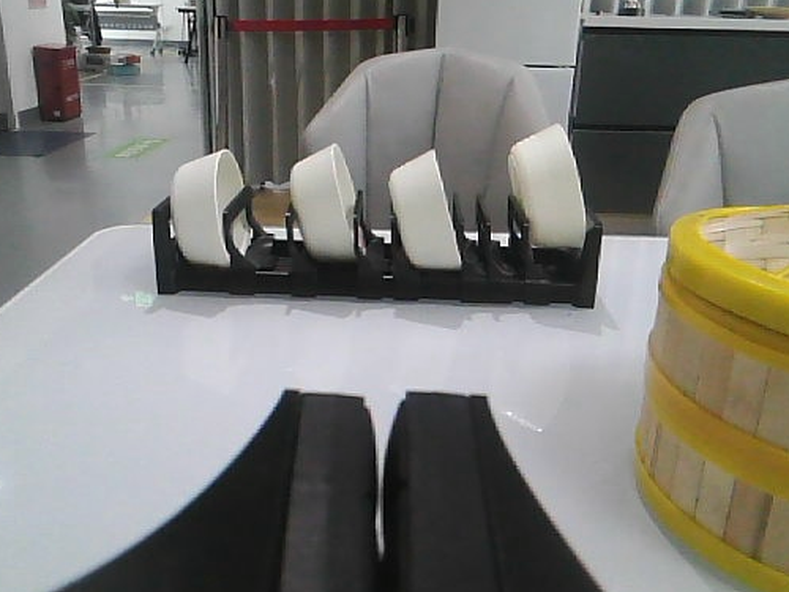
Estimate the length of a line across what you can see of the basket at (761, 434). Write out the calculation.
Physical size ≈ 19.8 cm
Edge pixels: (761, 207), (761, 591)
Size in the image = 591 - 207 = 384 px
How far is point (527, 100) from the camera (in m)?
1.436
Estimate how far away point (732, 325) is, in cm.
35.8
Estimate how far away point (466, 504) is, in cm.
9.1
